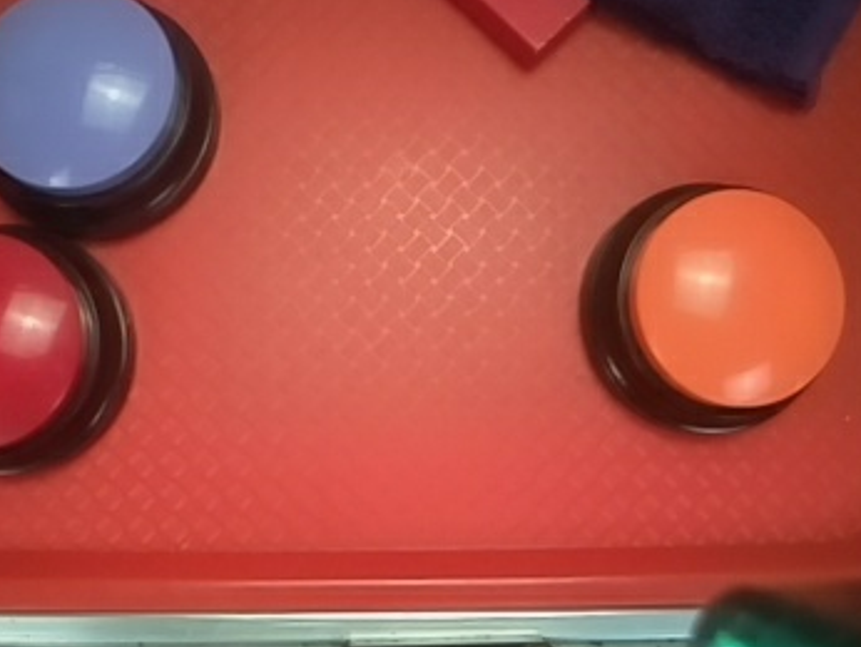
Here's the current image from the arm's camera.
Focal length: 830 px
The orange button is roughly 7.2 cm across.
